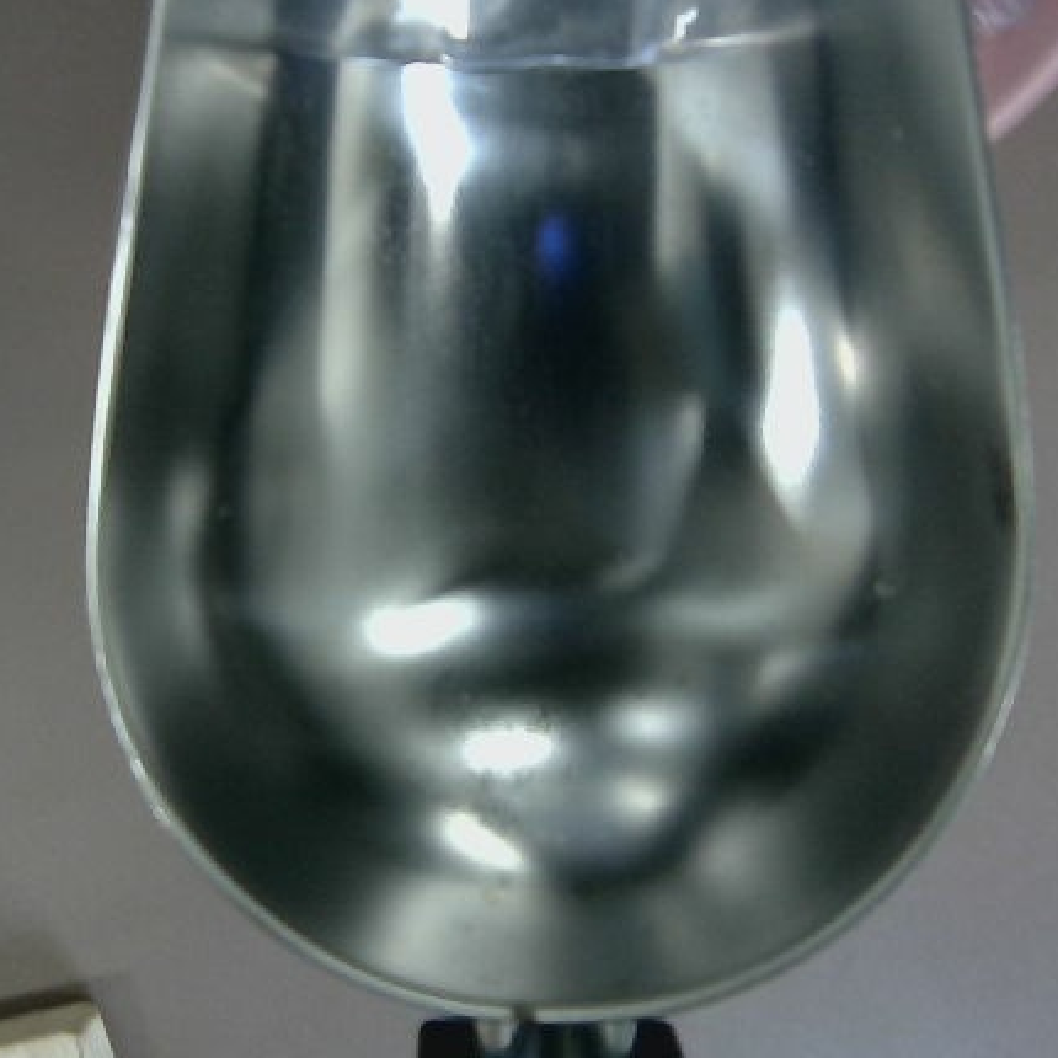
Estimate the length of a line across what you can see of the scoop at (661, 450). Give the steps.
Real size ≈ 11.2 cm
Endpoints: (94, 450), (1024, 450)
Apparent size = 1024 − 94 = 930 px
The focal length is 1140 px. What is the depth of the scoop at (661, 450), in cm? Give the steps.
Distance = focal length × real size ÷ apparent size = 1140 × 11.2 ÷ 930 = 13.7 cm
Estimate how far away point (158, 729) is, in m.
0.127
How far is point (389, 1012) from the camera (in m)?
0.339
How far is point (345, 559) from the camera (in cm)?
14.7
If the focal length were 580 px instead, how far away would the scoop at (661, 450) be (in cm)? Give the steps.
Distance = focal length × real size ÷ apparent size = 580 × 11.2 ÷ 930 = 7.0 cm
